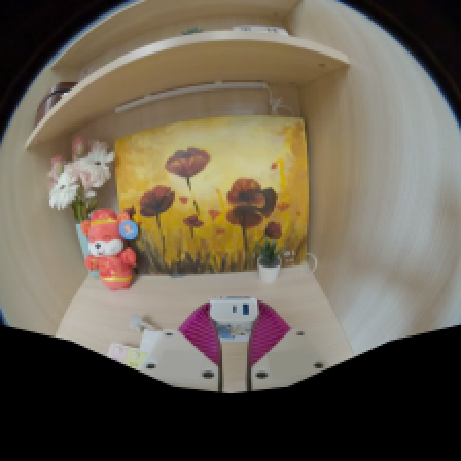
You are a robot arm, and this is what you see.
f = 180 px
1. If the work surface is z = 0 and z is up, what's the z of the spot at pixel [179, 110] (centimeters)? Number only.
43.9
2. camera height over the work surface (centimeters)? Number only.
33.8
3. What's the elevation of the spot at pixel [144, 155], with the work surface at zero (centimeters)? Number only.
33.2
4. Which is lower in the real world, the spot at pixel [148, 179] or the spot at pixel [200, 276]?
spot at pixel [200, 276]
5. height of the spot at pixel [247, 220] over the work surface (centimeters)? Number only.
14.6
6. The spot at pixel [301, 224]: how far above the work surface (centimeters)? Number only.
12.5
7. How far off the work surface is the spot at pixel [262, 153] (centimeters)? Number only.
30.1
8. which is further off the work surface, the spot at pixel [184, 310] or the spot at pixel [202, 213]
spot at pixel [202, 213]
